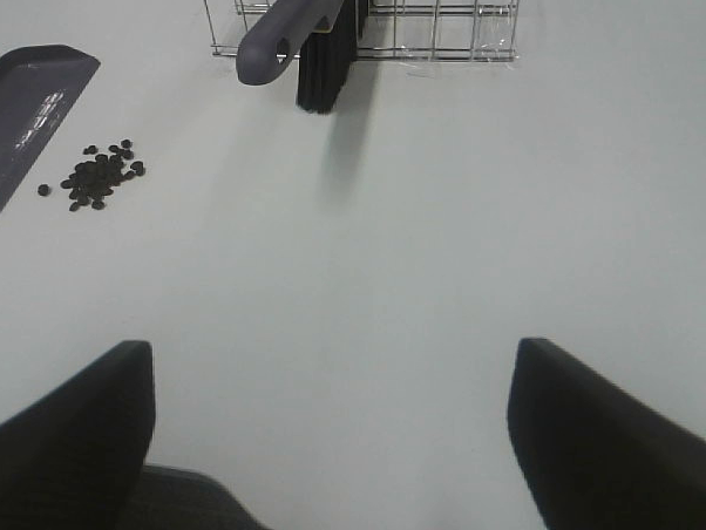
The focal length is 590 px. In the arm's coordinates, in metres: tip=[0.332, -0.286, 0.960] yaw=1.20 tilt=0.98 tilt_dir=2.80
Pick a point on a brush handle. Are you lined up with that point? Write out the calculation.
Brush handle: pixel (309, 7)
Going straight down, the gripper lands: below the image
Error right in the image ≈ -0.014 m
Error up in the image ≈ 0.304 m
Image right, in the arm's axes = (cos(yaw), sin(yaw)) = (cos(1.20), sin(1.20)) = (0.362, 0.932)
Image up, in the arm's axes = (-sin(yaw), cos(yaw)) = (-0.932, 0.362)
Move = error right * image right + error up * image up = -0.014 * (0.362, 0.932) + 0.304 * (-0.932, 0.362) = (-0.288, 0.097) m
Goal = tip + move = (0.332, -0.286) + (-0.288, 0.097) = (0.044, -0.189) m
Distance to move = sqrt((-0.288)^2 + 0.097^2) = 0.304 m
Lined up (within 0.02 m)? 0.304 >= 0.02, so no
